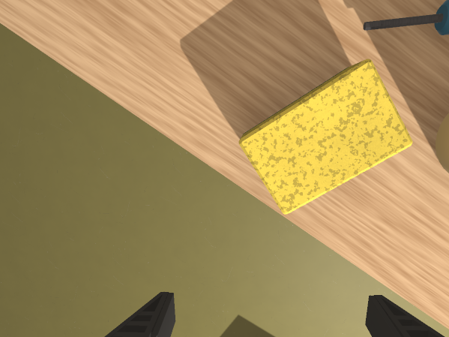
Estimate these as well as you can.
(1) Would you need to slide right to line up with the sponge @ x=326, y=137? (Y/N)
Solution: Y.
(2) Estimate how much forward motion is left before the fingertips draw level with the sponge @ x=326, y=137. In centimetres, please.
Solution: 8.0 centimetres.
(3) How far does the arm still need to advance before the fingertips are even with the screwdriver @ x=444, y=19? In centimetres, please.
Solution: 10.1 centimetres.
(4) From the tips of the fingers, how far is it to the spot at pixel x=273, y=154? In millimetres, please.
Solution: 95 millimetres.
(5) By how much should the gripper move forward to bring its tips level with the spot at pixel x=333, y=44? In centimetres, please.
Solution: 12.0 centimetres.
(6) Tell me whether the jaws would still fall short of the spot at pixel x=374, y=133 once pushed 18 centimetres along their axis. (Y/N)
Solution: N.
